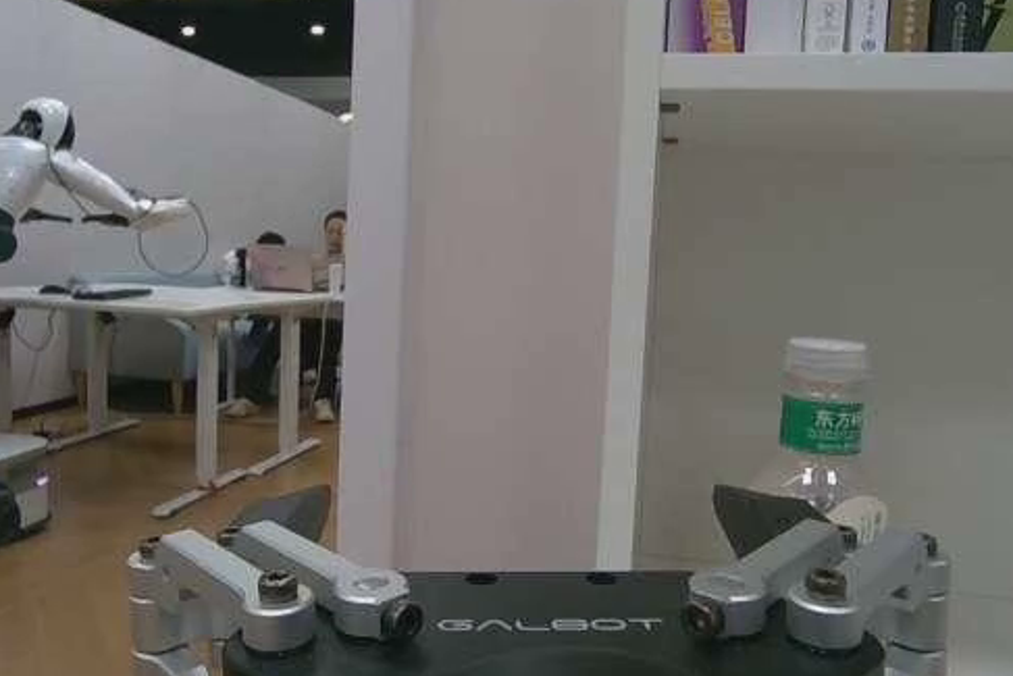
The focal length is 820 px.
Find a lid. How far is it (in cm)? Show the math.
Pixel: (818, 358)
Opposite edges: (785, 356), (865, 362)
Apparent span = √((865 − 785)² + (362 − 356)²) = 80 px
Actual span ≈ 4.0 cm
Depth = focal length × actual span ÷ apparent span = 820 × 4.0 ÷ 80 = 41.0 cm
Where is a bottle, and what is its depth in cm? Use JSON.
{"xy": [818, 466], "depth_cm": 42.1}
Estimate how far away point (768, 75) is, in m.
0.397
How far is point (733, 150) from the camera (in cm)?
61.5
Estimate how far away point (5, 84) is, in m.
3.906
